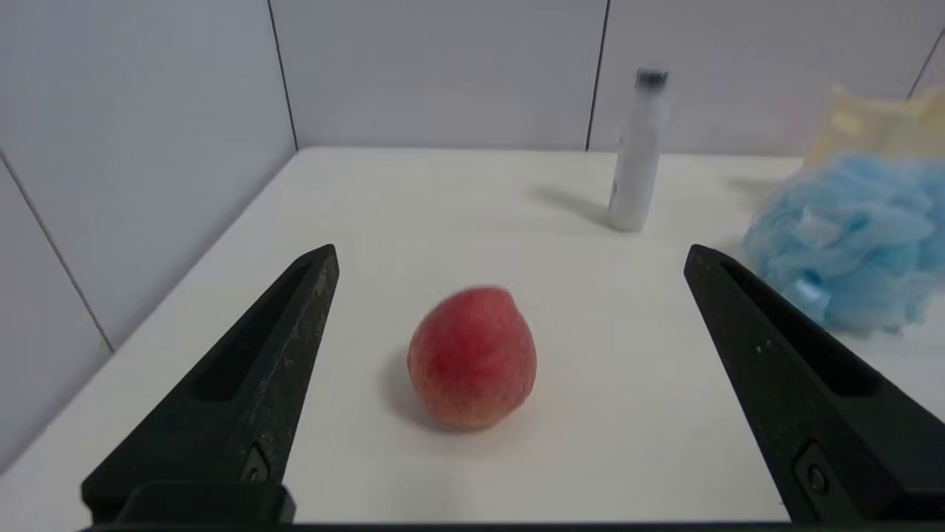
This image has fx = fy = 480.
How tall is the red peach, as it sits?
2.9 inches
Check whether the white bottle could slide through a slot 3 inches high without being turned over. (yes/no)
no
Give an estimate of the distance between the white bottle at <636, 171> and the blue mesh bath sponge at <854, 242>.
7.0 inches
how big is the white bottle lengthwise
5.7 inches
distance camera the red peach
9.5 inches
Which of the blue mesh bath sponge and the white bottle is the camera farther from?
the white bottle
